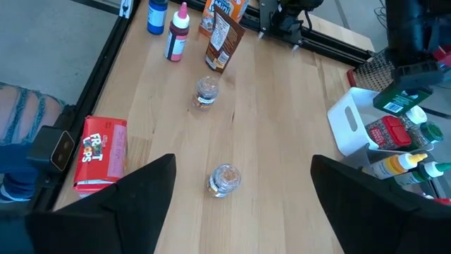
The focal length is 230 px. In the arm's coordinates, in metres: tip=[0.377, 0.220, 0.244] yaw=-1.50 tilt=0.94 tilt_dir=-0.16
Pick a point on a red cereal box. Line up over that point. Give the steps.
Red cereal box: pixel (99, 152)
Where the gripper would land: (176, 229)
Offset right in the image ≈ -0.094 m
Offset up in the image ≈ 0.049 m
Image right, in the arm's axes = (cos(yaw), sin(yaw)) = (cos(-1.50), sin(-1.50)) = (0.071, -0.997)
Image up, in the arm's axes = (-sin(yaw), cos(yaw)) = (0.997, 0.071)
Move = offset right × image right + offset up × image up = -0.094 × (0.071, -0.997) + 0.049 × (0.997, 0.071) = (0.042, 0.097) m
New position = tip + move = (0.377, 0.220) + (0.042, 0.097) = (0.419, 0.317) m
Length of the move = √(0.042² + 0.097²) = 0.106 m
Already lined up (within 0.02 m)? 0.106 ≥ 0.02, so no
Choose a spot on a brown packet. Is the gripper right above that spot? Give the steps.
Brown packet: pixel (225, 39)
Where the gripper would land: (176, 229)
Offset right in the image ≈ 0.046 m
Offset up in the image ≈ 0.323 m
Image right, in the arm's axes = (cos(yaw), sin(yaw)) = (cos(-1.50), sin(-1.50)) = (0.071, -0.997)
Image up, in the arm's axes = (-sin(yaw), cos(yaw)) = (0.997, 0.071)
Move = offset right × image right + offset up × image up = 0.046 × (0.071, -0.997) + 0.323 × (0.997, 0.071) = (0.325, -0.023) m
New position = tip + move = (0.377, 0.220) + (0.325, -0.023) = (0.702, 0.197) m
Length of the move = √(0.325² + (-0.023)²) = 0.326 m
Lined up (within 0.02 m)? 0.326 ≥ 0.02, so no
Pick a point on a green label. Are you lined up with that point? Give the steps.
Green label: pixel (396, 99)
Where the gripper would land: (176, 229)
Offset right in the image ≈ 0.356 m
Offset up in the image ≈ 0.214 m
Image right, in the arm's axes = (cos(yaw), sin(yaw)) = (cos(-1.50), sin(-1.50)) = (0.071, -0.997)
Image up, in the arm's axes = (-sin(yaw), cos(yaw)) = (0.997, 0.071)
Move = offset right × image right + offset up × image up = 0.356 × (0.071, -0.997) + 0.214 × (0.997, 0.071) = (0.239, -0.340) m
New position = tip + move = (0.377, 0.220) + (0.239, -0.340) = (0.616, -0.120) m
Length of the move = √(0.239² + (-0.340)²) = 0.416 m
Lined up (within 0.02 m)? 0.416 ≥ 0.02, so no
